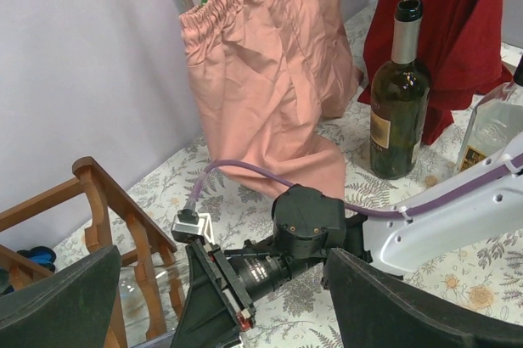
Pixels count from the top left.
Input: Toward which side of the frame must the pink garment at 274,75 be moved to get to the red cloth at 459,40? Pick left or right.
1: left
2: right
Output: 2
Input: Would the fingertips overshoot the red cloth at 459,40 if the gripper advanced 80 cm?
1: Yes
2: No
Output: 1
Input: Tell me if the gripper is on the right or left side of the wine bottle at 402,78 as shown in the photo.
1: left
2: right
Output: 1
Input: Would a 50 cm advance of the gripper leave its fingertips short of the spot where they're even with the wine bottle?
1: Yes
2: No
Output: 2
